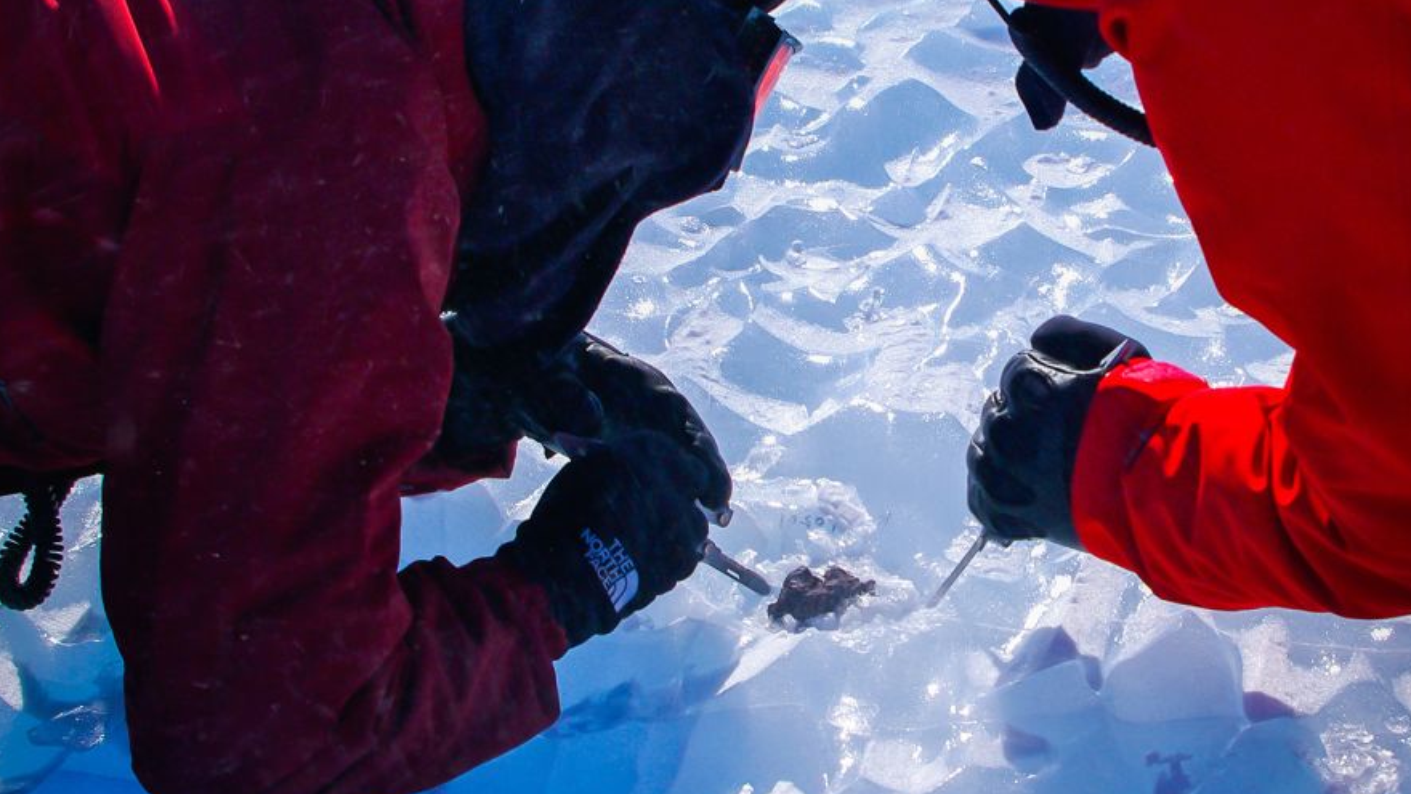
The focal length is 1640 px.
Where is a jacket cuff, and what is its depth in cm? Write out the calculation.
Position in the image: (1119, 449)
Endpoints: (1087, 550), (1150, 361)
Apparent size = √((1150 − 1087)² + (550 − 361)²) = 199 px
Real size ≈ 13.0 cm
Distance = focal length × real size ÷ apparent size = 1640 × 13.0 ÷ 199 = 107.1 cm
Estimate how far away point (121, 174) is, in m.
0.84
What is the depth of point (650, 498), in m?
1.14
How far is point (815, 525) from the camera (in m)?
1.38
